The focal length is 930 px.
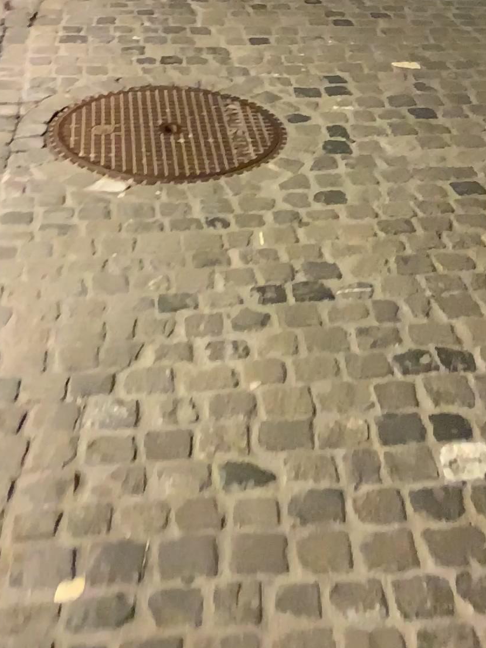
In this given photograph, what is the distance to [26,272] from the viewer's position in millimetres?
2232

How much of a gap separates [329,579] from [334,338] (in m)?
0.63

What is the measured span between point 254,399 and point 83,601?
53 cm

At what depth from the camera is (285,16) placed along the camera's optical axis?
381 centimetres

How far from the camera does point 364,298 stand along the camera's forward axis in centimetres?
212

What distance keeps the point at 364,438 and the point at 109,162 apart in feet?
4.35

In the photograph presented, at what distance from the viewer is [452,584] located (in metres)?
1.49

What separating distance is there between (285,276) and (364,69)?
147cm

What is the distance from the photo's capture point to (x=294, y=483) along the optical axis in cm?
167

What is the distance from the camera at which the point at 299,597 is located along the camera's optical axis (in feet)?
4.85

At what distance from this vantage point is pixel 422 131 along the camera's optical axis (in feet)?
9.56

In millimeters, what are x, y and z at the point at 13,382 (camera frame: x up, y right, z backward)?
(-113, -457, -1911)

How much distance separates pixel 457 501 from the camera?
1628 mm

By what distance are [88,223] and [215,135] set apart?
64 cm

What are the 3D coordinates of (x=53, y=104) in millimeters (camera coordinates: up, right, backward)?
(717, -623, -3037)

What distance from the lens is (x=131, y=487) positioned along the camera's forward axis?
65.7 inches

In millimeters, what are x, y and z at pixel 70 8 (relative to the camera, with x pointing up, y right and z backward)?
(1317, -723, -3830)
